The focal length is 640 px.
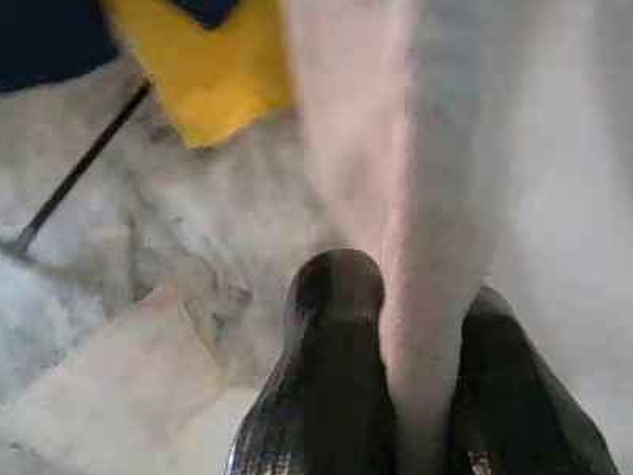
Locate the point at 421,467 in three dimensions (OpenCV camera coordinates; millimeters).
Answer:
(10, 23, 62)

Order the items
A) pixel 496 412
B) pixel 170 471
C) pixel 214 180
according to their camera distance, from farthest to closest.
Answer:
pixel 214 180
pixel 170 471
pixel 496 412

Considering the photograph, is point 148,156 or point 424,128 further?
point 148,156

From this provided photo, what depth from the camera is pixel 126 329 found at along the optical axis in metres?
0.89

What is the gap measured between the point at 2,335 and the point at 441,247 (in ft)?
3.39

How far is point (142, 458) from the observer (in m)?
0.80

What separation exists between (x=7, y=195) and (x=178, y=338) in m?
0.48

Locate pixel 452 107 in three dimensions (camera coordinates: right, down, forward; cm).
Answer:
(1.5, -1.4, 6.9)

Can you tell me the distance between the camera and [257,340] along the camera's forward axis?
81.4cm

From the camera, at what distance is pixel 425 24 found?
72 millimetres

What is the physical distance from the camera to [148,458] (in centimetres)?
80.0

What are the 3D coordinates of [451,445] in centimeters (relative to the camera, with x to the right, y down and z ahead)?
(1.3, 2.0, 6.1)

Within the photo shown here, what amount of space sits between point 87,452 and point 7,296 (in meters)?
0.31

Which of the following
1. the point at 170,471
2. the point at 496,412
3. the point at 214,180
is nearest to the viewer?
the point at 496,412

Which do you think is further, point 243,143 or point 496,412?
point 243,143

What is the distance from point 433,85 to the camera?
6.9cm

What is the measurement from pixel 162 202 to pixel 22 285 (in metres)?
0.25

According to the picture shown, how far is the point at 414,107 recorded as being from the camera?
0.226 feet

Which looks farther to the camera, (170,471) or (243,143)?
(243,143)

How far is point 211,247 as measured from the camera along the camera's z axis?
35.64 inches

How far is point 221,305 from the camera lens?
856 mm
